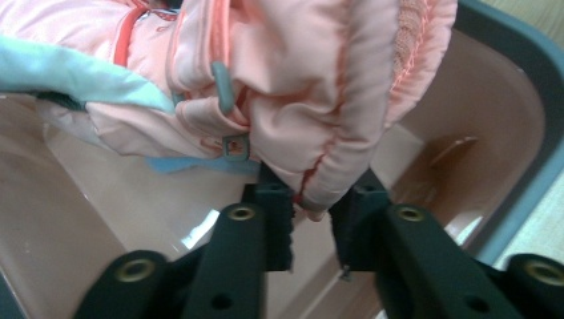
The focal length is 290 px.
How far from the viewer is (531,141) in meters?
0.099

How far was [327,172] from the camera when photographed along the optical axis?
73mm

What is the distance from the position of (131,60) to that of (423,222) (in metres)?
0.088

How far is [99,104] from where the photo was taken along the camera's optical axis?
82mm

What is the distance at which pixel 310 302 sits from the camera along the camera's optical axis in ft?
0.508

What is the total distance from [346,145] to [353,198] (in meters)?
0.017

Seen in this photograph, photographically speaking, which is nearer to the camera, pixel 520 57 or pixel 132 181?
pixel 520 57

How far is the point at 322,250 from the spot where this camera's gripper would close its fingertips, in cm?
6.8

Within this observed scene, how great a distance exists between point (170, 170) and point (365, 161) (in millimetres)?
153

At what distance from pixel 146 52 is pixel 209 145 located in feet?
0.102

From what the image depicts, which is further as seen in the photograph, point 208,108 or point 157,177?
point 157,177

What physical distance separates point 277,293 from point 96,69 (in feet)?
0.445

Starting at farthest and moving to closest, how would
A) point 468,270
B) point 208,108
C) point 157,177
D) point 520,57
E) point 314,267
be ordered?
point 157,177
point 314,267
point 520,57
point 208,108
point 468,270

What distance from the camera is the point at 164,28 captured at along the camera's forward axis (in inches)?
3.34

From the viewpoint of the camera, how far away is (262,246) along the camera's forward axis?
0.201ft

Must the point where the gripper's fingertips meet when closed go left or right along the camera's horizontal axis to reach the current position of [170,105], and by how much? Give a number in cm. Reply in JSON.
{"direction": "left", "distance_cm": 4.1}

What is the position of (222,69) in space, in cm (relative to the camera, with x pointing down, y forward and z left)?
(-2.2, 6.9, 1.4)

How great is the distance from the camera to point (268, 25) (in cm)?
6.5

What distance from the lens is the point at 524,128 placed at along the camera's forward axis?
10.6 centimetres

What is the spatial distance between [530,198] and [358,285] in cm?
9.6

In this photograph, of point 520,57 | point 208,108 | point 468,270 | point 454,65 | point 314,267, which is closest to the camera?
point 468,270

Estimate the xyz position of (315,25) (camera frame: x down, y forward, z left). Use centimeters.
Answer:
(-2.8, 5.9, -0.7)

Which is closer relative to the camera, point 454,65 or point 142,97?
point 142,97

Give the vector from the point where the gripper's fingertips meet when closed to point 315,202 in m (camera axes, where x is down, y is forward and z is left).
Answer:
(0.005, -0.030, 0.000)

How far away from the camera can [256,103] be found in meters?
0.073

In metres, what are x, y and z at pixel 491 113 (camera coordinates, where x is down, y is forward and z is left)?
(-0.020, 0.124, -0.091)

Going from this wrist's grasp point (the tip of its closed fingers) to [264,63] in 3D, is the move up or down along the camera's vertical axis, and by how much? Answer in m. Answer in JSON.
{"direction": "up", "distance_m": 0.030}
